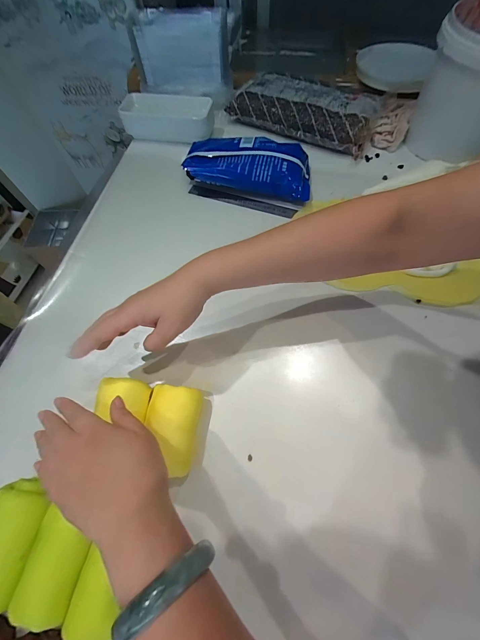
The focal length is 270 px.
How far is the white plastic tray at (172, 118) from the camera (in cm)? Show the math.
Edges: (119, 114), (214, 121)
Actual span ≈ 21.5 cm
Apparent span = √((214 − 119)² + (121 − 114)²) = 95 px
Distance from the camera = focal length × actual span / apparent span = 270 × 21.5 / 95 = 61.1 cm
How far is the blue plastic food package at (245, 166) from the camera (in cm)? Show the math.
Edges: (182, 161), (310, 186)
Actual span ≈ 26.0 cm
Apparent span = √((310 − 182)² + (186 − 161)²) = 130 px
Distance from the camera = focal length × actual span / apparent span = 270 × 26.0 / 130 = 54.0 cm
